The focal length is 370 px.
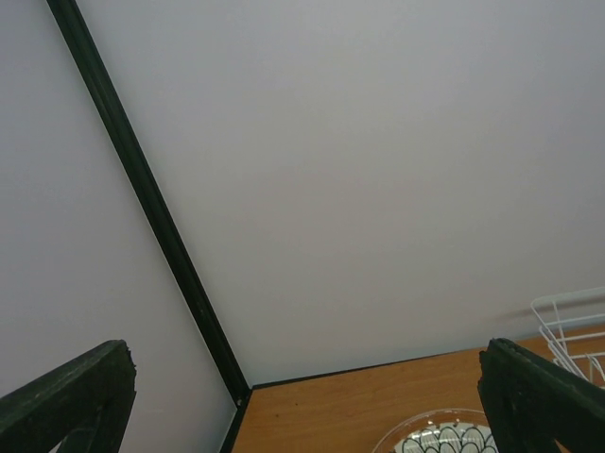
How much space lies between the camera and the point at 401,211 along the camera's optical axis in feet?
1.943

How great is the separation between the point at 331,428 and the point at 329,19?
609 mm

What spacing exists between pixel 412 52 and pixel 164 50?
369 mm

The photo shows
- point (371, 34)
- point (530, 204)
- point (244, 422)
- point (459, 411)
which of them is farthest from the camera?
point (244, 422)

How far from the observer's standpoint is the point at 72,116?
21.12 inches

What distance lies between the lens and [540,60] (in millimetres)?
491

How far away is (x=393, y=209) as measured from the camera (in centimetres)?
59.3

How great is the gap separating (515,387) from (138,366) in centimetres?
56.7

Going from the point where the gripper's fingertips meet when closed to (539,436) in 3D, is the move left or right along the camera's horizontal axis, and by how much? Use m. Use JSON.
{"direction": "right", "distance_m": 0.050}

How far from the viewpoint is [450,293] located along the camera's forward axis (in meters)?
0.628

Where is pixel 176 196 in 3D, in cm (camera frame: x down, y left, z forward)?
(-5.4, 21.4, 64.4)

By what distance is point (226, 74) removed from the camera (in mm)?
559

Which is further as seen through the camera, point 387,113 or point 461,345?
point 461,345

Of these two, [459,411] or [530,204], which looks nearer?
[459,411]

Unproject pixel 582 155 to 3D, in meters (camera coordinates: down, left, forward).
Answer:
(-0.104, -0.405, 0.523)

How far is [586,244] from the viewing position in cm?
56.5

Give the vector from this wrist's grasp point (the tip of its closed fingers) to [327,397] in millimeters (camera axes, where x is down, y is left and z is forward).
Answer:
(262, -48, 546)

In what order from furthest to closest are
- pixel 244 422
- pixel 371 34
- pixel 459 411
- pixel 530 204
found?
pixel 244 422
pixel 530 204
pixel 371 34
pixel 459 411

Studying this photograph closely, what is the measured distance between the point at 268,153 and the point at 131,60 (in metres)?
0.258

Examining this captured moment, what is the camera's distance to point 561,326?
607mm

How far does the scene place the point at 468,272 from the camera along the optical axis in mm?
610

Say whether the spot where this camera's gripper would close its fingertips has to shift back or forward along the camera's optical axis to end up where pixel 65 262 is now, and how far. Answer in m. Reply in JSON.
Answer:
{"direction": "forward", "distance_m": 0.375}

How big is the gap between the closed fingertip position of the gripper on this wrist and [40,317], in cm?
44.8

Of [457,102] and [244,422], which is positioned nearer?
[457,102]

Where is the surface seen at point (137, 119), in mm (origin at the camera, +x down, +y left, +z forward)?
(-179, 267, 606)

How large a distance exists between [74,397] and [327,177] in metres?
0.539

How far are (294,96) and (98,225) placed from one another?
1.132 ft
